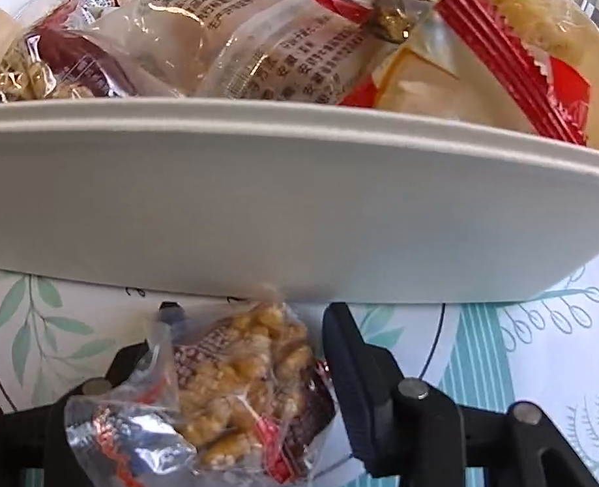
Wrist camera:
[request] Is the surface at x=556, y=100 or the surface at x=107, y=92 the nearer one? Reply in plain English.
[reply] In the comparison between the surface at x=556, y=100 and the surface at x=107, y=92, the closer to the camera is the surface at x=556, y=100.
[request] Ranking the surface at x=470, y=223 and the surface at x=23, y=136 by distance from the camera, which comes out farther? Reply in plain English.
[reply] In terms of distance to the camera, between the surface at x=470, y=223 and the surface at x=23, y=136 the larger belongs to the surface at x=470, y=223.
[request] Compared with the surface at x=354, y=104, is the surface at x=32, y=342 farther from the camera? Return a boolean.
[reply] true
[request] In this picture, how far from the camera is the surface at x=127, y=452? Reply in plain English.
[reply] The estimated depth of the surface at x=127, y=452 from the camera is 6.8 centimetres.
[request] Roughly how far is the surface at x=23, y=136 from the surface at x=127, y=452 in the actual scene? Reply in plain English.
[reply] The actual distance between the surface at x=23, y=136 and the surface at x=127, y=452 is close to 6.6 centimetres.
